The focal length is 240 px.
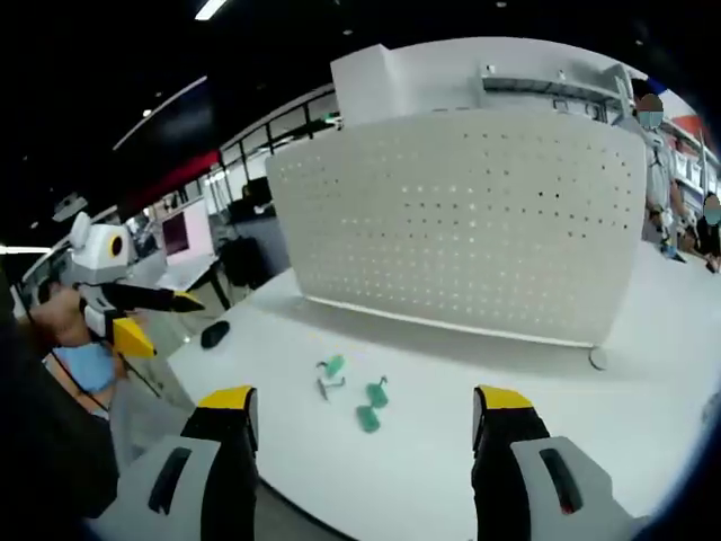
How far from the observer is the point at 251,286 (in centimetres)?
264.1

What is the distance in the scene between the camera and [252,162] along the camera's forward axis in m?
4.35

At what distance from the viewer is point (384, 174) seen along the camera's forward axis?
1.142 feet

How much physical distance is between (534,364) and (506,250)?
19.4cm

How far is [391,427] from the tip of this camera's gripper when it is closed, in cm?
20.7

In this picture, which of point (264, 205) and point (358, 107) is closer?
point (358, 107)

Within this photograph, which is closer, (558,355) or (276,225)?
(558,355)

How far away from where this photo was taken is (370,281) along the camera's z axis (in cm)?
47.5

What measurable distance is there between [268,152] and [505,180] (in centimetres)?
496.2

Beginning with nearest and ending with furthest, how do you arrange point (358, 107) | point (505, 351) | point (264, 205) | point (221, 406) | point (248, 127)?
point (221, 406)
point (505, 351)
point (358, 107)
point (264, 205)
point (248, 127)

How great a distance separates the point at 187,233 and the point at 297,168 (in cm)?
63.8

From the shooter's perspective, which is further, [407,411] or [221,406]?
[407,411]

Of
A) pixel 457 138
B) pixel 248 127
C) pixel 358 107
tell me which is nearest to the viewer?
pixel 457 138

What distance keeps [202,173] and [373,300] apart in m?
0.66

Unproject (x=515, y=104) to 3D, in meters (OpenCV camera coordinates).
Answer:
(1.553, -1.801, 1.585)

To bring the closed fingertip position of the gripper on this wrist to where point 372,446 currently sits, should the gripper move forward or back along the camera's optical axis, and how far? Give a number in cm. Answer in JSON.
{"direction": "forward", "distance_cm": 12.4}

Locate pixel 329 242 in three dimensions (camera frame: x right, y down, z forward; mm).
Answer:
(-72, -74, 481)

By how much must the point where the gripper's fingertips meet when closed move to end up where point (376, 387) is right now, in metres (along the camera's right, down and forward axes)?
(0.007, 0.108, 0.208)

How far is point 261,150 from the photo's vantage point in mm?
4079

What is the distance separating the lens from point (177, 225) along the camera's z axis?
0.73m

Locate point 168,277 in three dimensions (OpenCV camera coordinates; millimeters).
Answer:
(-767, -4, 701)

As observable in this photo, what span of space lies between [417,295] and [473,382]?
188mm

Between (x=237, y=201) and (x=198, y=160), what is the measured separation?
7.966ft

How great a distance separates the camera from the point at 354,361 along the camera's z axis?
15.73 inches

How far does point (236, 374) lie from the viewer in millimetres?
398

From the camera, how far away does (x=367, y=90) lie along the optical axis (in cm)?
210.4

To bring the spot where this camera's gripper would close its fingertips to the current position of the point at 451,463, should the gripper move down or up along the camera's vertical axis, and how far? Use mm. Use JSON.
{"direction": "down", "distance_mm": 165}
